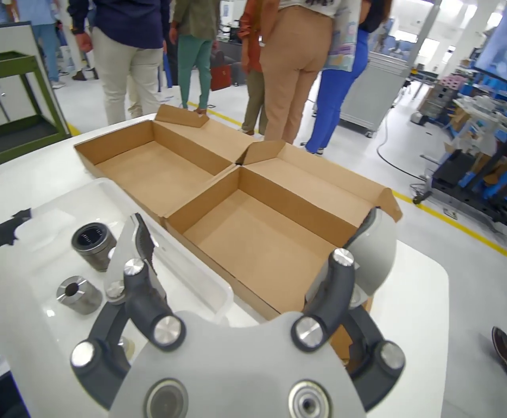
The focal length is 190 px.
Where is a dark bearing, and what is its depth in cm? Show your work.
Location: (94, 246)
Edge pixels: (83, 258), (111, 231)
Size in pixels = √((111 − 83)² + (258 − 231)²) = 39 px
Real size ≈ 5.2 cm
Distance from the camera = focal length × real size ÷ size in pixels = 190 × 5.2 ÷ 39 = 25.3 cm
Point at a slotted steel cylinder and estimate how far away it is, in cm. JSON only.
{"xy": [78, 294], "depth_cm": 23.4}
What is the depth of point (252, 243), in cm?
37.2
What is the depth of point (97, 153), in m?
0.466
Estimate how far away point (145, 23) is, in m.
0.964
